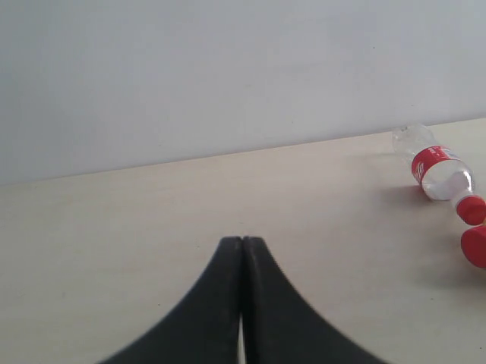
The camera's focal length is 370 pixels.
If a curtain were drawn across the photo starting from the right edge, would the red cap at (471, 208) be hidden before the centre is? yes
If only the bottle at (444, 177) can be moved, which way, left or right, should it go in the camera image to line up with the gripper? left
